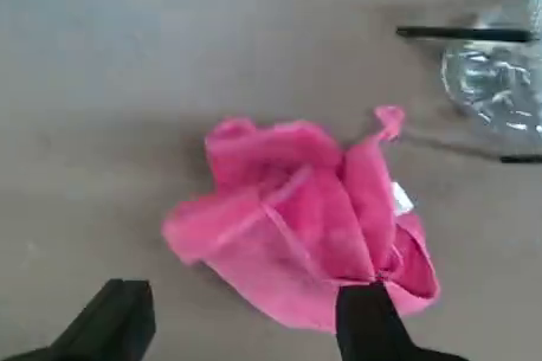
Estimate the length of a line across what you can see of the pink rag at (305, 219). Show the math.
Actual size ≈ 12.3 cm
Endpoints: (172, 247), (393, 202)
Apparent size = √((393 - 172)² + (247 - 202)²) = 226 px
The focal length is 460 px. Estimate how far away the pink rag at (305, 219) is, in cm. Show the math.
Depth = focal length × actual size / apparent size = 460 × 12.3 / 226 = 25.0 cm
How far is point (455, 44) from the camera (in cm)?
28.0
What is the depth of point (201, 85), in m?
0.271
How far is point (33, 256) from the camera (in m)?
0.274
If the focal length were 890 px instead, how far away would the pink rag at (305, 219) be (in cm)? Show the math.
Depth = focal length × actual size / apparent size = 890 × 12.3 / 226 = 48.4 cm
